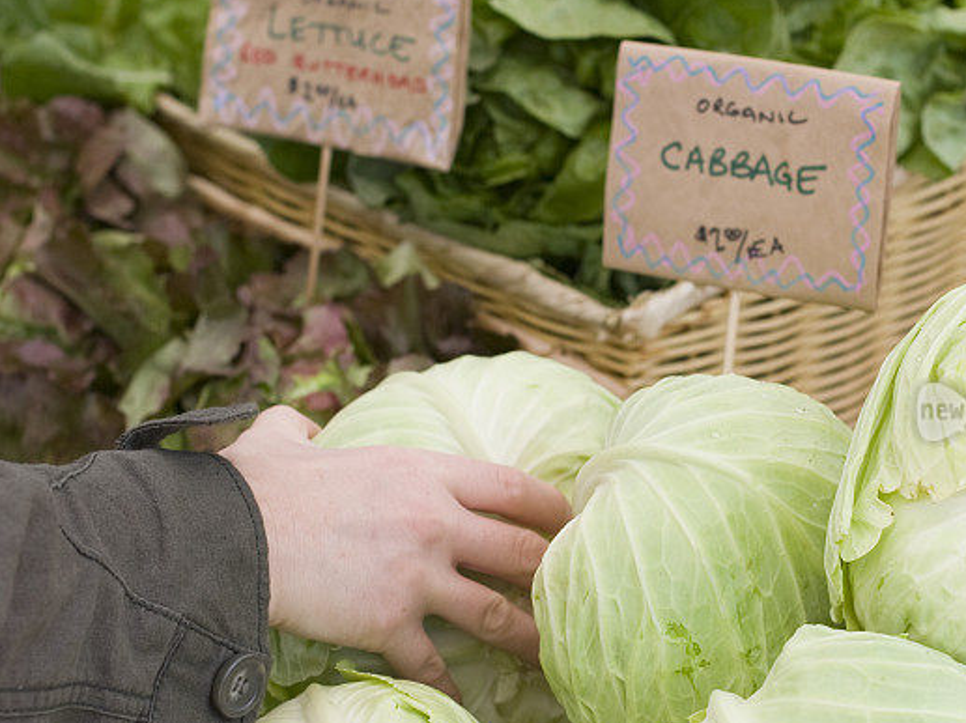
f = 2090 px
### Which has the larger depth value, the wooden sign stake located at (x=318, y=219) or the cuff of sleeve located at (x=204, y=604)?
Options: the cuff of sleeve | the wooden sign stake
the wooden sign stake

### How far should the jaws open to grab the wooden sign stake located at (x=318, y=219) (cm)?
0.4 centimetres.

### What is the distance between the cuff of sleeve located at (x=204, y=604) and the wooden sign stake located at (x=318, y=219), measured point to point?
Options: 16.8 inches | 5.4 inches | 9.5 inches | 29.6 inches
16.8 inches

